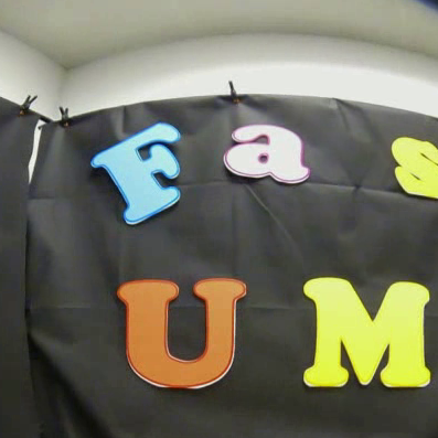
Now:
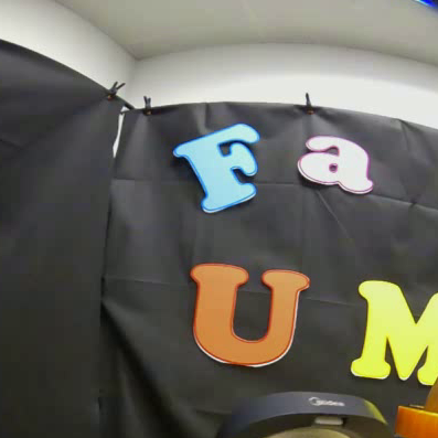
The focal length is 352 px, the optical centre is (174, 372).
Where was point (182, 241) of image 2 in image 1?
[106, 258]
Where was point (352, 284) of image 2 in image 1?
[296, 284]
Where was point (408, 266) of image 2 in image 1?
[358, 257]
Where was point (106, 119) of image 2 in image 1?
[19, 137]
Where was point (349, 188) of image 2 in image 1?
[282, 178]
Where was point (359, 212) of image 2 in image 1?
[296, 204]
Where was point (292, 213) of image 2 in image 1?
[222, 214]
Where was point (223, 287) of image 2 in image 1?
[153, 305]
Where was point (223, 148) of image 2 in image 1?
[142, 152]
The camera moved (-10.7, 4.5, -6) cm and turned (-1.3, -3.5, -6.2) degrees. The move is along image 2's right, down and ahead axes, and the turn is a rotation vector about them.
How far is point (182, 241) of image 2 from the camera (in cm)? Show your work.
Same point in image 1: (106, 258)
Lens distortion: too large to triangulate
Depth by eye ≈ 89.9 cm
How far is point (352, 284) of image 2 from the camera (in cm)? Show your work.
Same point in image 1: (296, 284)
Lens distortion: too large to triangulate
Depth by eye ≈ 80.7 cm
